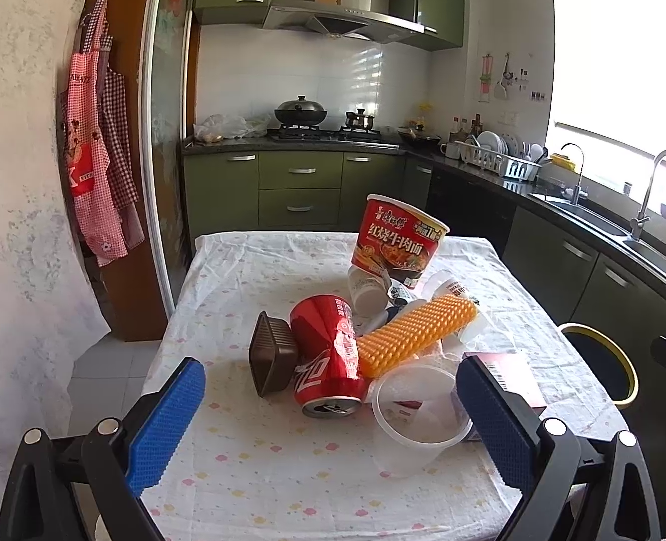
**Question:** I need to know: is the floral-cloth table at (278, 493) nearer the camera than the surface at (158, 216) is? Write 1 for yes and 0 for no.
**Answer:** 1

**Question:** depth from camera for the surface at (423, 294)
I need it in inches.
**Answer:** 18.6

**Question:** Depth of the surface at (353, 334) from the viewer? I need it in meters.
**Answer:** 0.279

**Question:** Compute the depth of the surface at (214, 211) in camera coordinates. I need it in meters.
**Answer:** 1.554

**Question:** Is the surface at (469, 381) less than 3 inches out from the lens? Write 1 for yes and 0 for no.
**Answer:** 0

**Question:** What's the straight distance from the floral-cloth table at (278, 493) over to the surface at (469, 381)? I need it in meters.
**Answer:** 0.193

